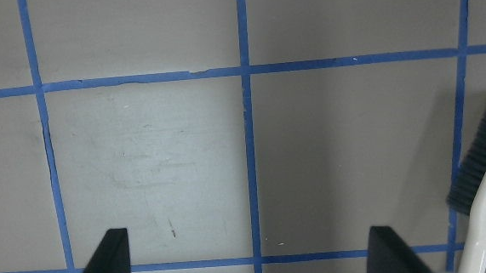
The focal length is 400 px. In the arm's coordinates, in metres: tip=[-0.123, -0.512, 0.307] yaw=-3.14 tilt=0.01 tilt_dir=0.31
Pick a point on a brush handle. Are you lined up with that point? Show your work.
Brush handle: at (473, 258)
Spot straight below the gripper: (239, 114)
Offset right in the picture ≈ 0.250 m
Offset up in the picture ≈ -0.151 m
Picture right, in the arm's axes = (cos(yaw), sin(yaw)) = (cos(-3.14), sin(-3.14)) = (-1.000, -0.002)
Picture up, in the arm's axes = (-sin(yaw), cos(yaw)) = (0.002, -1.000)
Move = offset right · picture right + offset up · picture up = 0.250 · (-1.000, -0.002) + (-0.151) · (0.002, -1.000) = (-0.250, 0.150) m
New position = tip + move = (-0.123, -0.512) + (-0.250, 0.150) = (-0.373, -0.362) m
Distance to move = √((-0.250)² + 0.150²) = 0.292 m
Lined up (within 0.02 m)? 0.292 ≥ 0.02, so no
